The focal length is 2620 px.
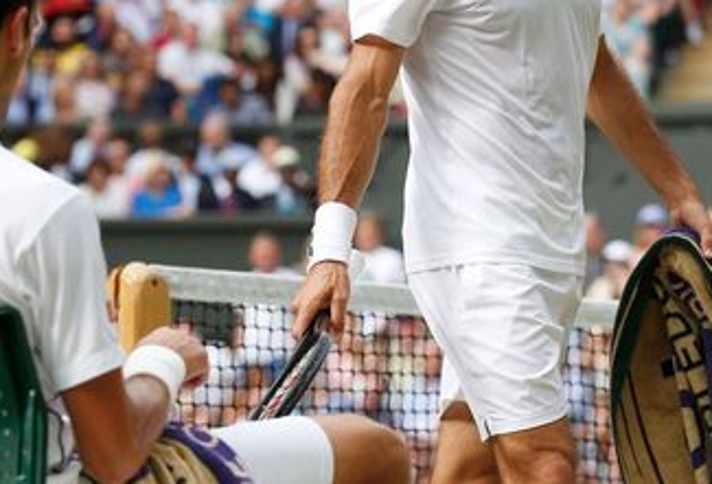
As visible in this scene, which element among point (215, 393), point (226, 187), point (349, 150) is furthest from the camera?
point (226, 187)

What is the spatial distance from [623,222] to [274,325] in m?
9.00

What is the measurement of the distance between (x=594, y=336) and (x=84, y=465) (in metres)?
5.42

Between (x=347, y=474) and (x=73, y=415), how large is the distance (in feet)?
2.84

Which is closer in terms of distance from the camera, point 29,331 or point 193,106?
point 29,331

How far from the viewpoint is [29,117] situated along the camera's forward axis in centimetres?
2064

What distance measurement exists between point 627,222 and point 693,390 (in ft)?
40.4

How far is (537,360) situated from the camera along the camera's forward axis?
5548 mm

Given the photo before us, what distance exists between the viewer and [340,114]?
561 centimetres

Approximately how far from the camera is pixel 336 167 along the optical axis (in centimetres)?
559

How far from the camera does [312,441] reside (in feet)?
17.1

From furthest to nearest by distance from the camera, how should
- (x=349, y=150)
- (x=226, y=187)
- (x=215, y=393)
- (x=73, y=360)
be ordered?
(x=226, y=187) > (x=215, y=393) > (x=349, y=150) > (x=73, y=360)

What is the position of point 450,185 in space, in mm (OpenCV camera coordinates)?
(204, -124, 5695)

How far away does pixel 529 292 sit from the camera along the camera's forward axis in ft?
18.3

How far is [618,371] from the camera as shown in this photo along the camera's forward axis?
6026 millimetres

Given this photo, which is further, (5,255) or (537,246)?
(537,246)

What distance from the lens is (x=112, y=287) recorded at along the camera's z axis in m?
5.75

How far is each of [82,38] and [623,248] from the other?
619 centimetres

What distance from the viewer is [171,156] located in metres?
19.1

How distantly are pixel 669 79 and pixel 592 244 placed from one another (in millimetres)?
4274

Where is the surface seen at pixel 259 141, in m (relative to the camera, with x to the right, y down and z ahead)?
(-0.70, -0.73, 19.14)

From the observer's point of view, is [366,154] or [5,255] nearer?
[5,255]

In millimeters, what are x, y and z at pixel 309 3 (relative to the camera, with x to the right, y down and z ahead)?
(-374, -1936, 21258)
